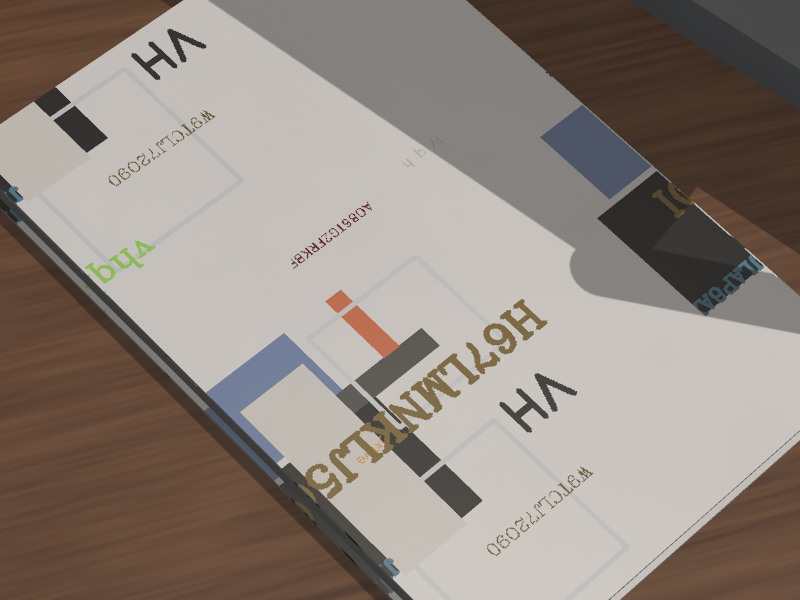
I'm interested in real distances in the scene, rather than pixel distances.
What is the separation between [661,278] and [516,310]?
0.035 meters

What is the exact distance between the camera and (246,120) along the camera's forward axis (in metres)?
0.608

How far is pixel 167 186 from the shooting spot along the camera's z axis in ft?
1.955

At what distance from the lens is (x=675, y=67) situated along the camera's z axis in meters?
0.640

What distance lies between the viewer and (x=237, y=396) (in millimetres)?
570

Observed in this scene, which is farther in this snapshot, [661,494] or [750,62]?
[750,62]

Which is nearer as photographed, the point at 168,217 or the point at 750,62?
the point at 168,217

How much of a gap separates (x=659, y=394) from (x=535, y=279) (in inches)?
1.53

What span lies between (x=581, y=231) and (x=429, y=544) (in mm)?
88

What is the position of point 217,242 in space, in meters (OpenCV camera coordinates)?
(-0.041, -0.013, 0.590)

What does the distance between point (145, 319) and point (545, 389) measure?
3.50 inches

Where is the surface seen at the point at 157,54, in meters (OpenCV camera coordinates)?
(-0.056, -0.057, 0.614)

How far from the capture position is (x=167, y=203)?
1.948 ft

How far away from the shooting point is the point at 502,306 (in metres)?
0.589

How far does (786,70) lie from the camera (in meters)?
0.630

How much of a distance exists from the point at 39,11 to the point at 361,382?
0.128 m

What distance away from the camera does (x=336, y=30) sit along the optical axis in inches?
24.55

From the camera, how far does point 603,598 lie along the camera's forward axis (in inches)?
21.84

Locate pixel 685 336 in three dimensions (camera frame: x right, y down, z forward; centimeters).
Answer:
(6.4, 0.8, 59.0)

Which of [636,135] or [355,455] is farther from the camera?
[636,135]

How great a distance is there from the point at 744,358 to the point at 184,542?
13.1 centimetres
